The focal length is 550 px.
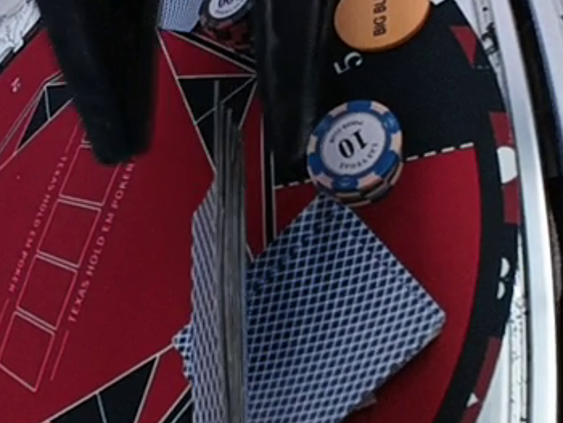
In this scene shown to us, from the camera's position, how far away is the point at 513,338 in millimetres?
174

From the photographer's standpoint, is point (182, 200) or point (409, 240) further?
point (182, 200)

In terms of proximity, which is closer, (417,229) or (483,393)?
(483,393)

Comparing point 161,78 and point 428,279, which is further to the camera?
point 161,78

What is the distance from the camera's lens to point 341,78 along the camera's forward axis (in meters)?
0.246

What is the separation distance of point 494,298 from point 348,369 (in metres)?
0.056

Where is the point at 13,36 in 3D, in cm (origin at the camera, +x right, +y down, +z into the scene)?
(-25.6, -16.7, 46.3)

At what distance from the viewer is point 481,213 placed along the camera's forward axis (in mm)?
191

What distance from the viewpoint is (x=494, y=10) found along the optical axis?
0.738 feet

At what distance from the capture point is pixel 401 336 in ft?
0.556

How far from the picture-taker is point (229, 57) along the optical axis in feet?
0.947

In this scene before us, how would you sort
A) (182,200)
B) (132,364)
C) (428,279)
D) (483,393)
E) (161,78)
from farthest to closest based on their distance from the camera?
(161,78) > (182,200) > (132,364) > (428,279) > (483,393)

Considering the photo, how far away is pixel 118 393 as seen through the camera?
24.1cm

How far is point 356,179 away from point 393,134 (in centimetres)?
2.3

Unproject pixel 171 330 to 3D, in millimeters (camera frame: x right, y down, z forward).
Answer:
(-49, 54, 240)

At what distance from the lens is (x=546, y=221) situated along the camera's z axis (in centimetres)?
18.6

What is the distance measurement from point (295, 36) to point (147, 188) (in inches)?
7.95

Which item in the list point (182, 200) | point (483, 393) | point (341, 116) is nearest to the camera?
point (483, 393)

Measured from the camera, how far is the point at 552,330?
0.171 meters

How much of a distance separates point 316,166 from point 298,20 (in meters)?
0.127

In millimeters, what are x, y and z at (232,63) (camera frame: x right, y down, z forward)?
(-26, -79, 286)

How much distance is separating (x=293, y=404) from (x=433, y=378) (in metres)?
0.048

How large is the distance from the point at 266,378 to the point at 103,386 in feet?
0.342
